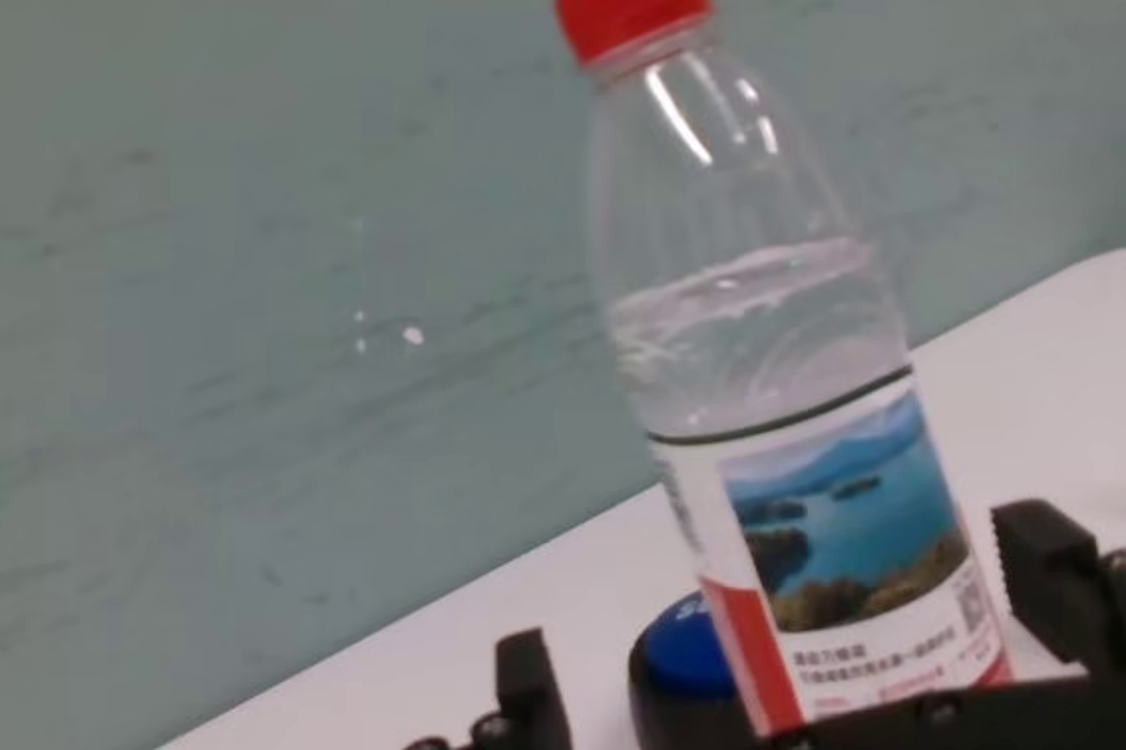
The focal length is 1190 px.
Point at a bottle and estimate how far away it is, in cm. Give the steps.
Pixel: (752, 319)
Edge pixels: (623, 377), (888, 289)
Apparent span = sqrt((888 - 623)^2 + (377 - 289)^2) = 279 px
Physical span: about 5.9 cm
Distance = focal length * physical span / apparent span = 1190 * 5.9 / 279 = 25.2 cm
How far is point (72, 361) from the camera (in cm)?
50.4
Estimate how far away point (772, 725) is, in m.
0.275
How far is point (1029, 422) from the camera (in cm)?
54.2
